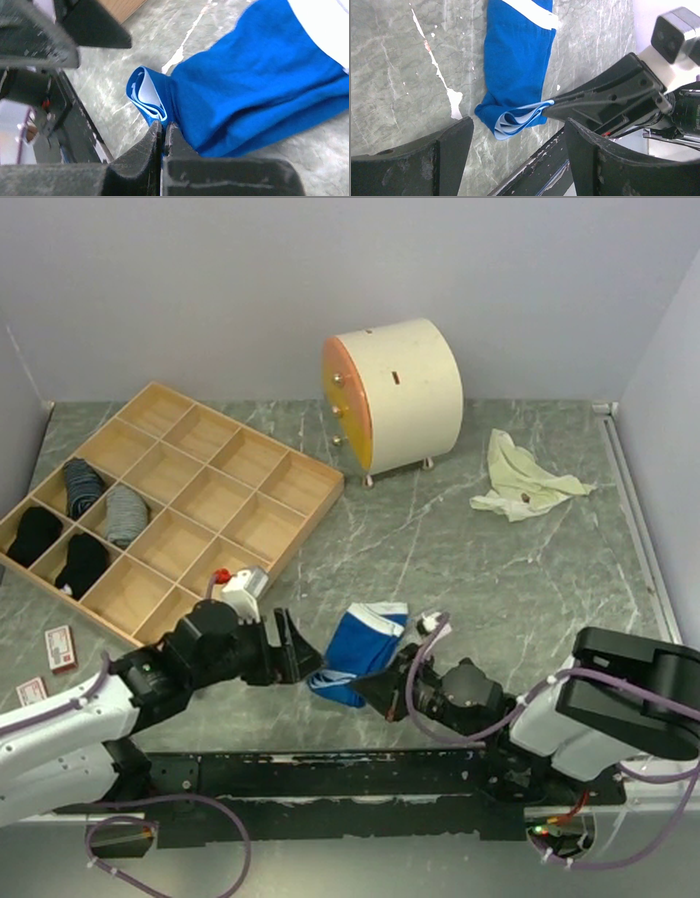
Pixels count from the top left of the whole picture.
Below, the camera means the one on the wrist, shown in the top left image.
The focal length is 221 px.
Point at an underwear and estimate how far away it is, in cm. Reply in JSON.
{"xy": [272, 80], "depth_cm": 13.8}
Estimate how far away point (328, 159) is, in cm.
12.3
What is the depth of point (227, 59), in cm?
16.2
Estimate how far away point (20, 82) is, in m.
0.353
